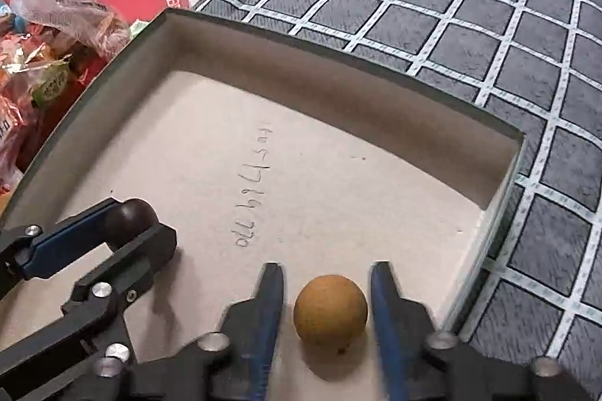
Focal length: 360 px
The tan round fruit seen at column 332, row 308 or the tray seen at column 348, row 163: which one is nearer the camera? tan round fruit
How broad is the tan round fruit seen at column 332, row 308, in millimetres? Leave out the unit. 23
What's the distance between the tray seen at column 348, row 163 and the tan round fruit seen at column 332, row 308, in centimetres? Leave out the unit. 7.3
